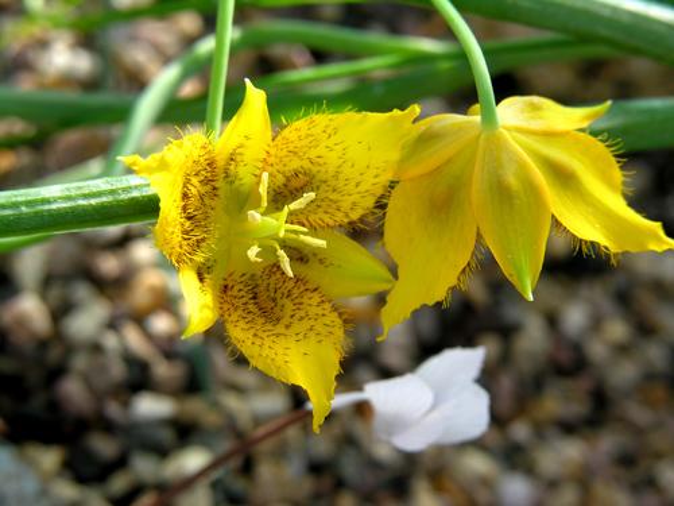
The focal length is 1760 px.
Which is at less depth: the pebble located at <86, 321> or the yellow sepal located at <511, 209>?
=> yellow sepal
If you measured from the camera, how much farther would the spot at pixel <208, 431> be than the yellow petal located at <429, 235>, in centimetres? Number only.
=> 10.1
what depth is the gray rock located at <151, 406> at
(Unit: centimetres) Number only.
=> 28.1
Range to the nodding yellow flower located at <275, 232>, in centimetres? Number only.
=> 18.4
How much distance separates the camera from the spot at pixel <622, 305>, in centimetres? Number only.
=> 33.0
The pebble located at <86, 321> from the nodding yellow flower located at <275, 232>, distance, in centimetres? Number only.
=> 10.8
